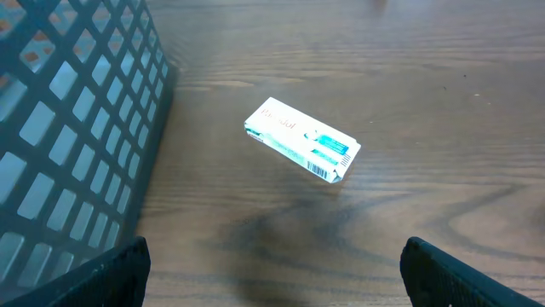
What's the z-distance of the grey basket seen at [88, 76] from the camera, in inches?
8.0 inches.

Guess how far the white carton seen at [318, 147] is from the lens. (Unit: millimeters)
301 millimeters.

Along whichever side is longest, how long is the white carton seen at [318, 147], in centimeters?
12.9 centimeters.

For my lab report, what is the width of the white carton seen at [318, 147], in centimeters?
5.3 centimeters.

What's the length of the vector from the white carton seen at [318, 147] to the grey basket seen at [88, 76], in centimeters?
21.6 centimeters.

